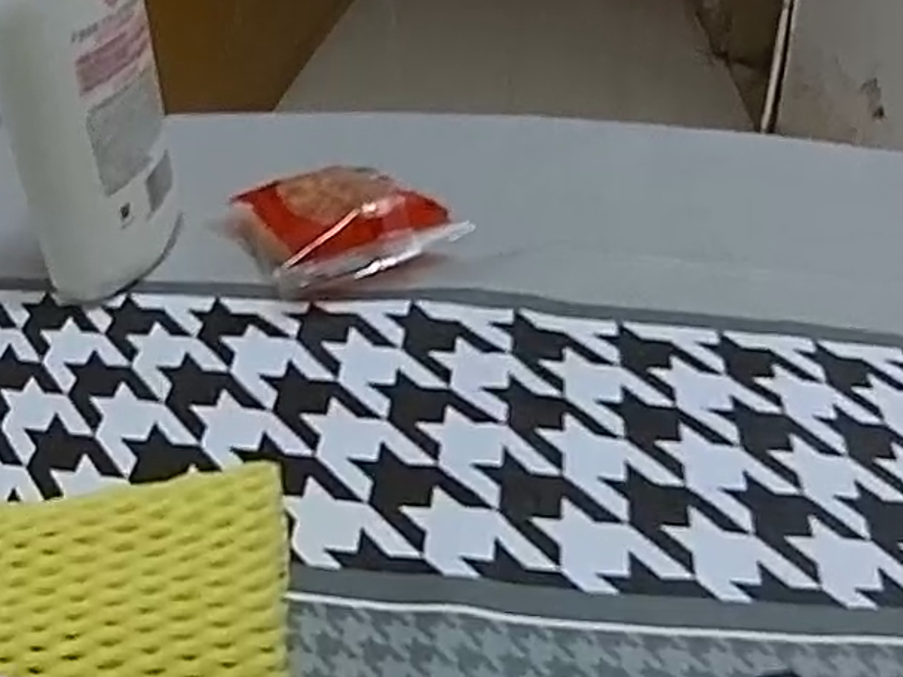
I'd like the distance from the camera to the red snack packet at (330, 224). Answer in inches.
12.5 in.
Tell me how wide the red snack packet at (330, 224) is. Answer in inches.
2.5 in.
